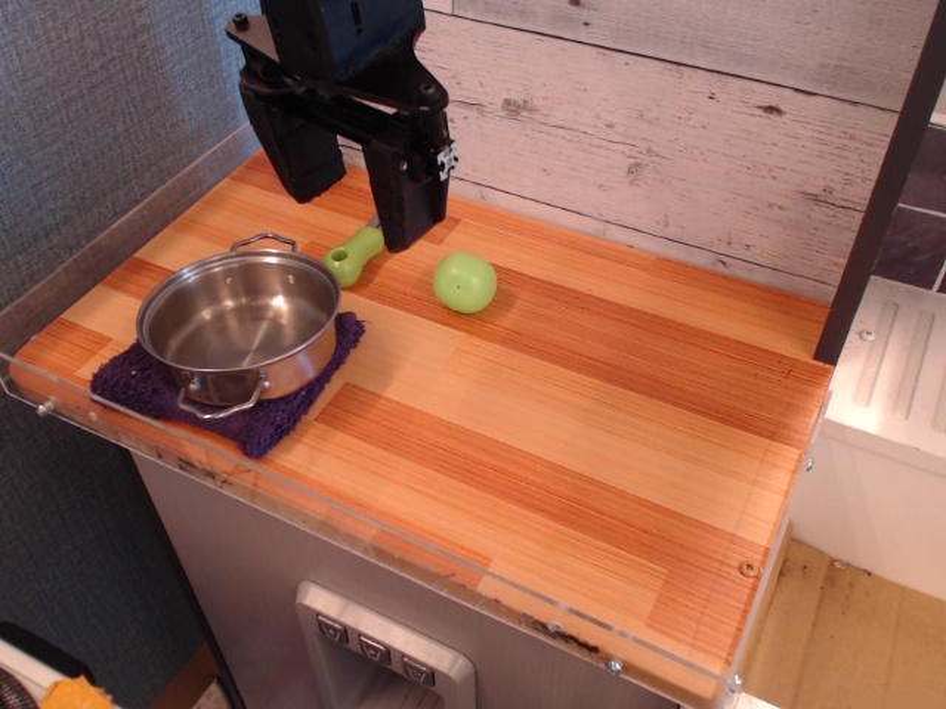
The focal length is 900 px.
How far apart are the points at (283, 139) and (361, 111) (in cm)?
4.2
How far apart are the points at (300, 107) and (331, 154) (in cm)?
3.6
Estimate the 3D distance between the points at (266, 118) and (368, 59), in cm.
5.2
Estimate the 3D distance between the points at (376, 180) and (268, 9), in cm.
6.3
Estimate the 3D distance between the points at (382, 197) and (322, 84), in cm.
4.1
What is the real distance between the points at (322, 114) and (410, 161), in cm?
4.4
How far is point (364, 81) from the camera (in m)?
0.287
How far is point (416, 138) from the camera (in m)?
0.292
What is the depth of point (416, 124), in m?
0.289
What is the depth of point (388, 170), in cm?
29.2
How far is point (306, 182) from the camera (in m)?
0.354
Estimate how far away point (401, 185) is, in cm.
29.6
